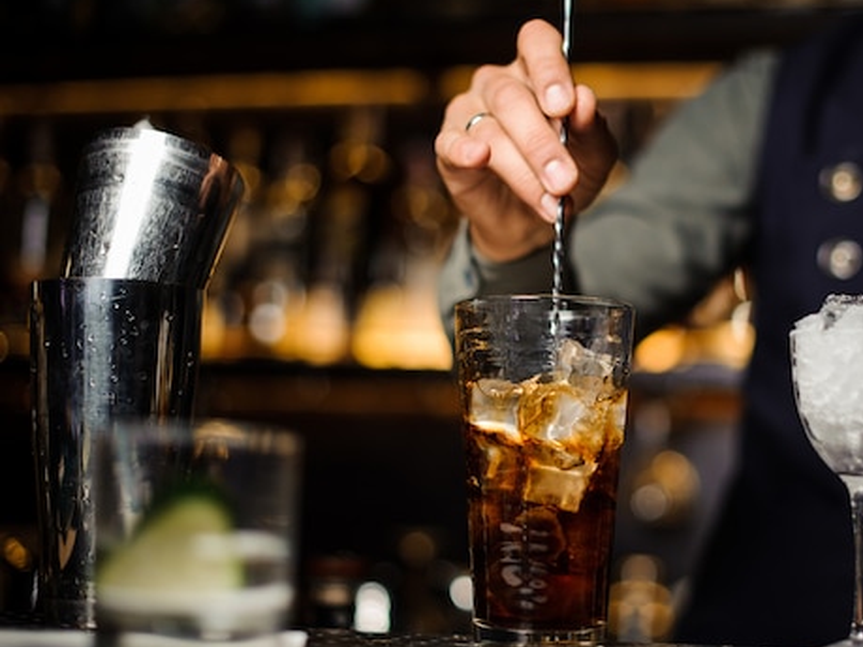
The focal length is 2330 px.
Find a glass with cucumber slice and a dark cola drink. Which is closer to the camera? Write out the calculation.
Glass with cucumber slice: at (196, 529), depth: about 88.2 cm
Dark cola drink: at (542, 489), depth: about 100.7 cm
Compare the depths: 88.2 < 100.7
Answer: glass with cucumber slice
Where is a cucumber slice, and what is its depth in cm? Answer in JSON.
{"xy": [179, 550], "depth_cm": 88.4}
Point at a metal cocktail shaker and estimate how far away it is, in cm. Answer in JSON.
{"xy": [117, 328], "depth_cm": 104.9}
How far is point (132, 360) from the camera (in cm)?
105.3
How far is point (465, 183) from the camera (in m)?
1.283
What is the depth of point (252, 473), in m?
0.879
